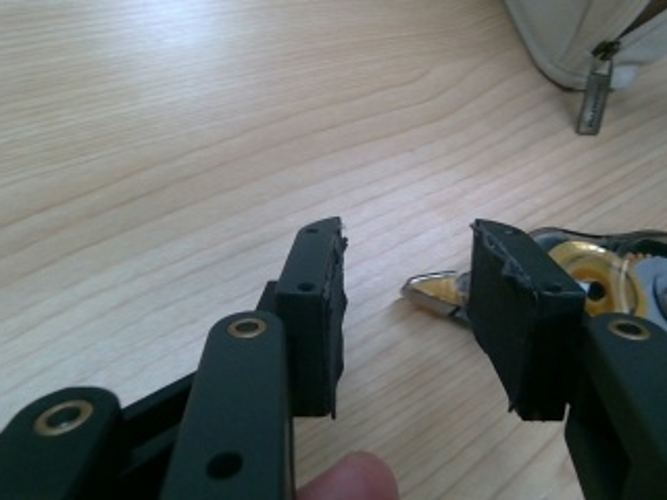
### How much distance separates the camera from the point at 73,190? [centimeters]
12.3 cm

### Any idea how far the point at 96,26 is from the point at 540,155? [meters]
0.156 m

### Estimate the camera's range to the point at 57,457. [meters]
0.051 m

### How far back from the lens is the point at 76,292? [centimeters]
11.1 cm

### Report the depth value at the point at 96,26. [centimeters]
15.0 cm

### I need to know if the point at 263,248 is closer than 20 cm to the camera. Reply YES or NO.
YES

